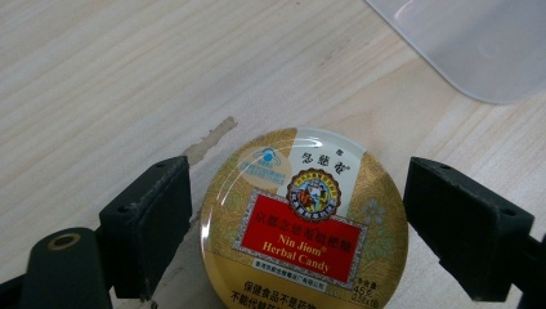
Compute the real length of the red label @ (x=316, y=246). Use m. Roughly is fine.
0.04 m

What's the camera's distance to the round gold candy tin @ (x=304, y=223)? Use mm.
92 mm

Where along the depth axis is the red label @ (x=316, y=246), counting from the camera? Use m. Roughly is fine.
0.09 m

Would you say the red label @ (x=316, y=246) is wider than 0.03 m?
Nope

